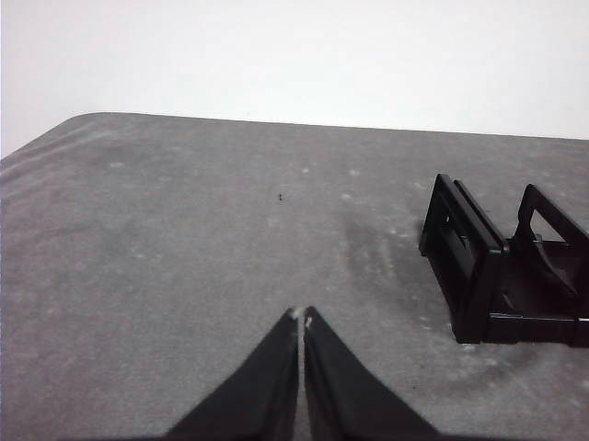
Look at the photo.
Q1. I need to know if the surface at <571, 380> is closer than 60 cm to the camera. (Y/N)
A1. Y

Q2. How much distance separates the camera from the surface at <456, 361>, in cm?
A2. The depth of the surface at <456, 361> is 27.9 cm.

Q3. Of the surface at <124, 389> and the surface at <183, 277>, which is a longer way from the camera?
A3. Out of the surface at <124, 389> and the surface at <183, 277>, the one further from the camera is the surface at <183, 277>.

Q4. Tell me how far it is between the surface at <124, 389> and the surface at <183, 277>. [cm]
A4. The surface at <124, 389> and the surface at <183, 277> are 10.8 cm apart.

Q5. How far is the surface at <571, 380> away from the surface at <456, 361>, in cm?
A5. The vector from the surface at <571, 380> to the surface at <456, 361> has a length of 7.2 cm.

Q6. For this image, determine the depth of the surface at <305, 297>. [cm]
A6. The camera is separated from the surface at <305, 297> by 32.6 cm.

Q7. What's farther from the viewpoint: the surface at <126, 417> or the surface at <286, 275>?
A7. Ranking the surface at <126, 417> and the surface at <286, 275> by depth, the farther comes out as the surface at <286, 275>.

